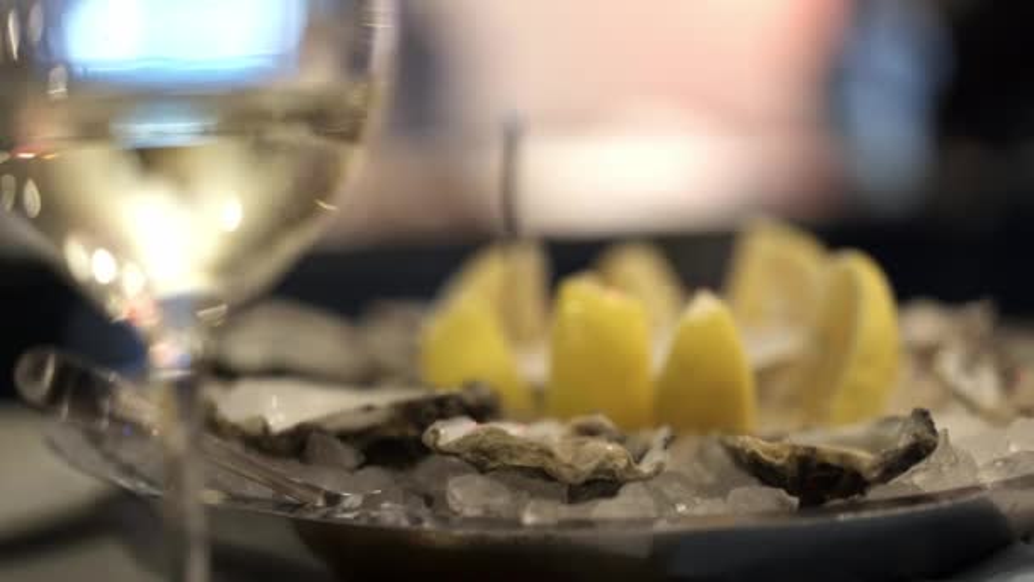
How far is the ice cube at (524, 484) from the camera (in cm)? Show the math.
Edge pixels: (494, 471), (567, 501)
Real size ≈ 2.4 cm
Apparent size = √((567 − 494)² + (501 − 471)²) = 79 px
Focal length ≈ 2230 px
Distance = focal length × real size / apparent size = 2230 × 2.4 / 79 = 67.7 cm
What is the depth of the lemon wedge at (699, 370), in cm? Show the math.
Edge pixels: (705, 290), (705, 432)
Real size ≈ 4.9 cm
Apparent size = 432 − 290 = 142 px
Distance = focal length × real size / apparent size = 2230 × 4.9 / 142 = 77.0 cm
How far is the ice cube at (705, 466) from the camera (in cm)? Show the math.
Edge pixels: (679, 440), (748, 485)
Real size ≈ 2.6 cm
Apparent size = √((748 − 679)² + (485 − 440)²) = 82 px
Distance = focal length × real size / apparent size = 2230 × 2.6 / 82 = 70.7 cm
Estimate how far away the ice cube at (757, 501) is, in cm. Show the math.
Edge pixels: (726, 500), (797, 500)
Real size ≈ 2.1 cm
Apparent size = 797 − 726 = 71 px
Distance = focal length × real size / apparent size = 2230 × 2.1 / 71 = 66.0 cm
